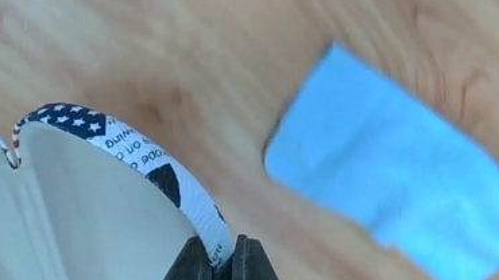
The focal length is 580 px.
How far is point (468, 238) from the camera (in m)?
0.266
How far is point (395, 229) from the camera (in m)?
0.261
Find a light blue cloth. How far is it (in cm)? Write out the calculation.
Pixel: (366, 152)
Endpoints: (375, 238), (449, 124)
Size in pixels = sqrt((449 - 375)^2 + (238 - 124)^2) = 136 px
Real size ≈ 6.0 cm
Depth = focal length * real size / size in pixels = 580 * 6.0 / 136 = 25.6 cm
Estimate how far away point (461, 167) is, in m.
0.253
